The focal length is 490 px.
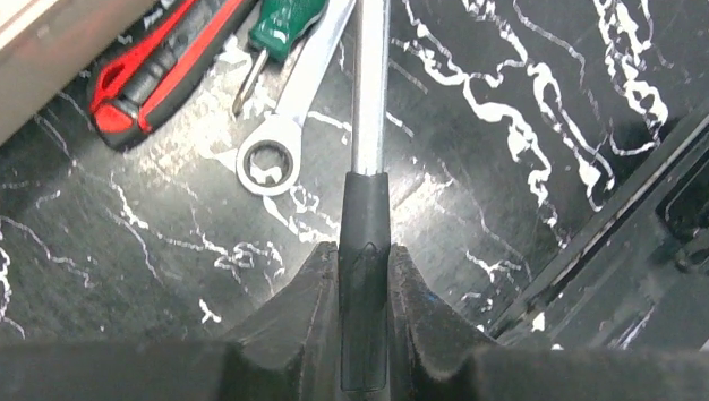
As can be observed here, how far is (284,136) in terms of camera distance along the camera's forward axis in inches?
10.92

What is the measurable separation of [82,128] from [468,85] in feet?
0.752

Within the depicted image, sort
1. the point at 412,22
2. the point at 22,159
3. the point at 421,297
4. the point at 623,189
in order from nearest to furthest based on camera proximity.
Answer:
the point at 421,297, the point at 22,159, the point at 412,22, the point at 623,189

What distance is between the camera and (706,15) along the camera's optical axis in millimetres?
371

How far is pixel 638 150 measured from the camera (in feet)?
1.156

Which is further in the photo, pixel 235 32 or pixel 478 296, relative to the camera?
pixel 478 296

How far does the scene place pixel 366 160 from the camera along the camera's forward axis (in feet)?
0.446

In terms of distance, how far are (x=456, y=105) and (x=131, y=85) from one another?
0.191 m

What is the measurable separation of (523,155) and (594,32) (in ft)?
0.357

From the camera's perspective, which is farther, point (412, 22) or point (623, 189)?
point (623, 189)

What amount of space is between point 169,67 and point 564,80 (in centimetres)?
25.7

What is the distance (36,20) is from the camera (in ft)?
0.539

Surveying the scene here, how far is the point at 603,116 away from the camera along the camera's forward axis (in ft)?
1.131

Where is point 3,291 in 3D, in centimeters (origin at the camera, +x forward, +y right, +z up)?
(25.3, -17.8, -4.6)

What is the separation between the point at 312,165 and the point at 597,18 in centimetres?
23.5

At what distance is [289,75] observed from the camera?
11.33 inches

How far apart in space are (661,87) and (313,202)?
0.279m

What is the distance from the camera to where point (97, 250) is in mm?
263

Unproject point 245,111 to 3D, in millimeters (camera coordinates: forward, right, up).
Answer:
(284, -63, 51)

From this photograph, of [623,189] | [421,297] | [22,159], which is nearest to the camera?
[421,297]

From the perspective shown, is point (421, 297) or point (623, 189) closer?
point (421, 297)

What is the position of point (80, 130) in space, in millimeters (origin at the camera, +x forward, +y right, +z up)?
(262, -145, 37)

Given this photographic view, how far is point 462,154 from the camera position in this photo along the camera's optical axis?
31.7 cm
